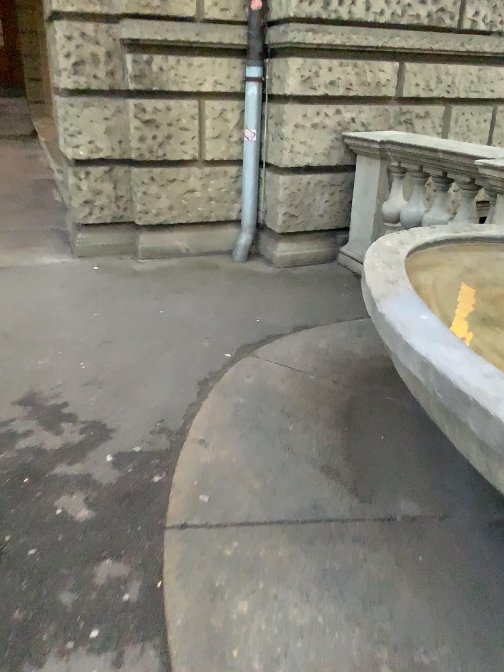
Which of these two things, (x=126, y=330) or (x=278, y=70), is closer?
(x=126, y=330)

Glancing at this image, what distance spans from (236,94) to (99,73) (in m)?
1.05

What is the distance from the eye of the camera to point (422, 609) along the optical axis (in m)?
1.64

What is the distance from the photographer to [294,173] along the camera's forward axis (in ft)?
14.5

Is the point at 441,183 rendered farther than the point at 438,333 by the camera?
Yes

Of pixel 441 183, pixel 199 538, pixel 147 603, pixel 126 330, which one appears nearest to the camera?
pixel 147 603

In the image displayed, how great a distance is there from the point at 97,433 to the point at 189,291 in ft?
5.86

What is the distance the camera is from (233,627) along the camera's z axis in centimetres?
158

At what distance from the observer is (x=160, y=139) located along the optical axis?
445 centimetres

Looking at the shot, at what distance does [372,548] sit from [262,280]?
2.68 meters

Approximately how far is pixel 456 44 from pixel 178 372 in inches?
140

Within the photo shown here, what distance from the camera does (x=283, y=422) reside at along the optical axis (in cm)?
251

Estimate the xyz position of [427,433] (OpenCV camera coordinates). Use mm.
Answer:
(786, 464, 2473)

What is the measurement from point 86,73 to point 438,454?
369 cm

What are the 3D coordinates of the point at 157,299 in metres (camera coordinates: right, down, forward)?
(-0.65, -0.20, 3.88)

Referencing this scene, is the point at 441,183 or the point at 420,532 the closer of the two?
the point at 420,532

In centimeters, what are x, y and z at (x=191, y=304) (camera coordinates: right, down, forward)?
(-41, -16, 381)

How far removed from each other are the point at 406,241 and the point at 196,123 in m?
2.58

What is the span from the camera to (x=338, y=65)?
13.9 ft

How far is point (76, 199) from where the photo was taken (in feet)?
15.1

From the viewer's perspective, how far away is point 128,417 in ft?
8.32

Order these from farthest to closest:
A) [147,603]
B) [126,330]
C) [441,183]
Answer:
1. [441,183]
2. [126,330]
3. [147,603]

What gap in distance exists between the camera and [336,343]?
329 centimetres
